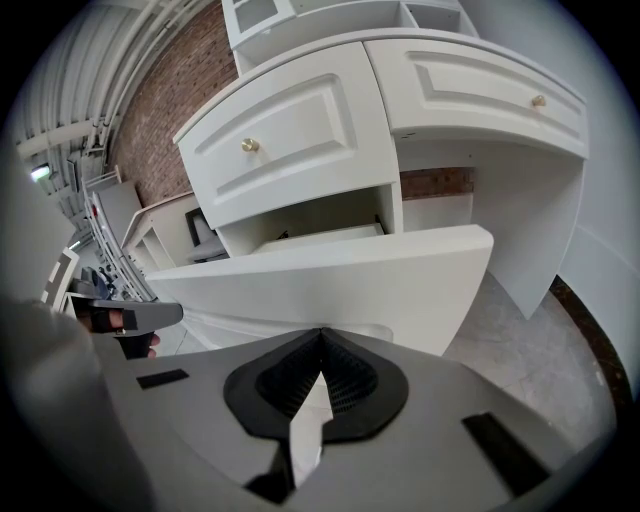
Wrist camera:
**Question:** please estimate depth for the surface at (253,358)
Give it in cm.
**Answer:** It's about 6.2 centimetres away.

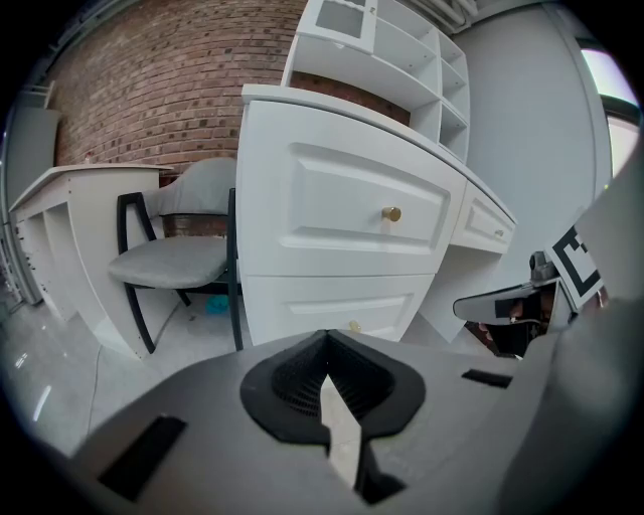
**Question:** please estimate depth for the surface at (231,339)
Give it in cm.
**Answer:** It's about 58.3 centimetres away.

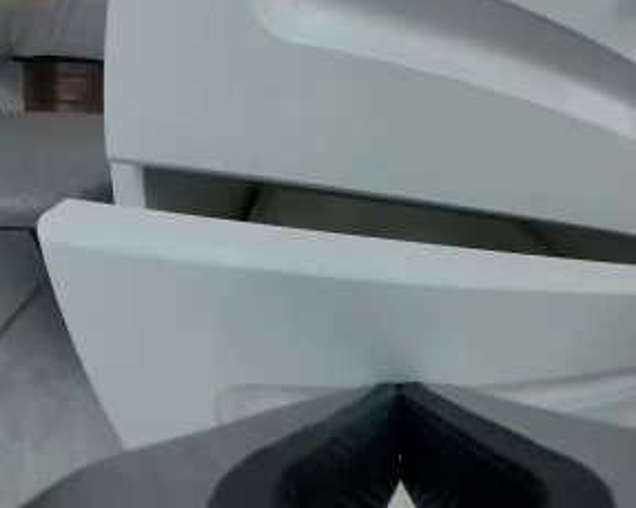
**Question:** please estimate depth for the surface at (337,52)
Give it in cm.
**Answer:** It's about 8.8 centimetres away.

